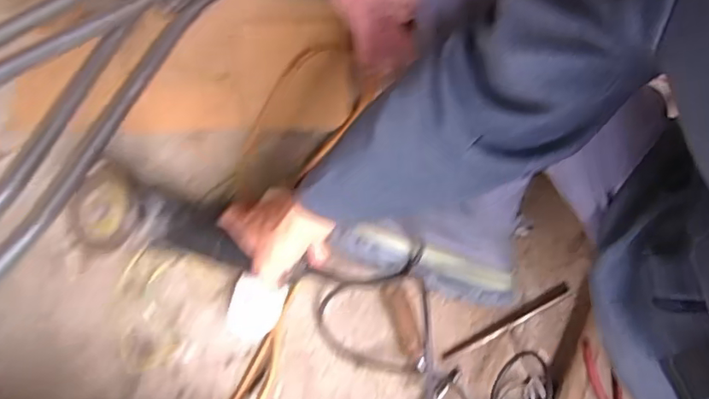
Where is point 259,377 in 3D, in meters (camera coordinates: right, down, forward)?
(-0.107, 0.213, 0.729)

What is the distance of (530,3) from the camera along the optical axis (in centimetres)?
26.0

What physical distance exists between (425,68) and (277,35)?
41.3 centimetres

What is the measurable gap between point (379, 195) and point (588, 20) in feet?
0.78

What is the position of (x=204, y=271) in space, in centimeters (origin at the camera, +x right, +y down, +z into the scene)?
(-17.8, 8.6, 75.2)

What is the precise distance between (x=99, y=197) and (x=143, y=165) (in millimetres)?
80

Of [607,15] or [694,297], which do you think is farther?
[694,297]

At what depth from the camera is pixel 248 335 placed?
712 mm

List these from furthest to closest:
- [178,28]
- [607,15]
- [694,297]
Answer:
[178,28] > [694,297] > [607,15]

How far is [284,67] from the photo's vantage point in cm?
74.2

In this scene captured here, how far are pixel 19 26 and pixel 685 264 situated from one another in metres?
0.61

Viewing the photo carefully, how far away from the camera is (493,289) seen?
605mm

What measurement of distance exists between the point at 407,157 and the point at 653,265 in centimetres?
19.1

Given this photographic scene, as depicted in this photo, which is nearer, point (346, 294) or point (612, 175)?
point (612, 175)

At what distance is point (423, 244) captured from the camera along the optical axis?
62.2 cm

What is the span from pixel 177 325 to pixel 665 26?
0.69 m

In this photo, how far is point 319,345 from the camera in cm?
72.6

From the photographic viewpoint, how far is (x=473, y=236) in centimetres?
61.7

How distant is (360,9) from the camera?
550 millimetres

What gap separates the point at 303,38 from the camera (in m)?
0.74

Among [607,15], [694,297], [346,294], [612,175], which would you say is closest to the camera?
[607,15]

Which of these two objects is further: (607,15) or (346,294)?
(346,294)

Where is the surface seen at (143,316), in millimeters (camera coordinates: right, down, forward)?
(-250, 141, 767)
